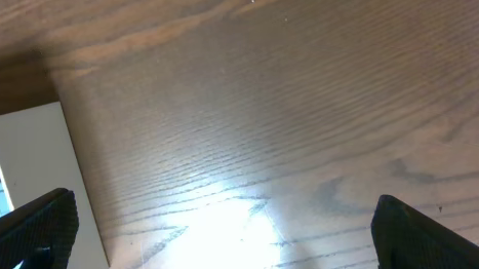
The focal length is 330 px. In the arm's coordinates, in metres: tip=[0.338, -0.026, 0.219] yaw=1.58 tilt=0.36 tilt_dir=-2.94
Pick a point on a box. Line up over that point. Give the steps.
Box: pixel (25, 135)
Going straight down, the gripper lands at: (238, 115)
Error right in the picture: about -0.186 m
Error up in the picture: about -0.013 m
Picture right, in the arm's axes = (cos(yaw), sin(yaw)) = (cos(1.58), sin(1.58)) = (-0.009, 1.000)
Picture up, in the arm's axes = (-sin(yaw), cos(yaw)) = (-1.000, -0.009)
Move = error right * picture right + error up * picture up = -0.186 * (-0.009, 1.000) + (-0.013) * (-1.000, -0.009) = (0.015, -0.186) m
Target = tip + move = (0.338, -0.026) + (0.015, -0.186) = (0.353, -0.212) m
Distance to move = sqrt(0.015^2 + (-0.186)^2) = 0.187 m
Lined up before moving (within 0.02 m)? 0.187 >= 0.02, so no
